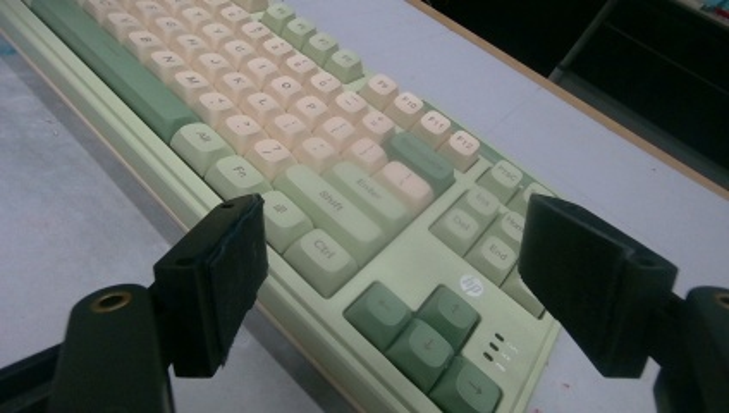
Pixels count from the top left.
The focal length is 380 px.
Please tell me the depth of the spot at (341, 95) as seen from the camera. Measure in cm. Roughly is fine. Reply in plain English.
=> Seen from the camera, the spot at (341, 95) lies at a depth of 20 cm.
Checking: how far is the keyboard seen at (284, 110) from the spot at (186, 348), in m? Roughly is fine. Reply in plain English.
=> distance from the keyboard seen at (284, 110) to the spot at (186, 348) is roughly 0.14 m
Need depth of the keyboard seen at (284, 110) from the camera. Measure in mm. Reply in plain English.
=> The keyboard seen at (284, 110) sits 183 mm from the camera.
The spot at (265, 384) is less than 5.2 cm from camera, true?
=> No
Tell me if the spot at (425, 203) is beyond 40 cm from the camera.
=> No
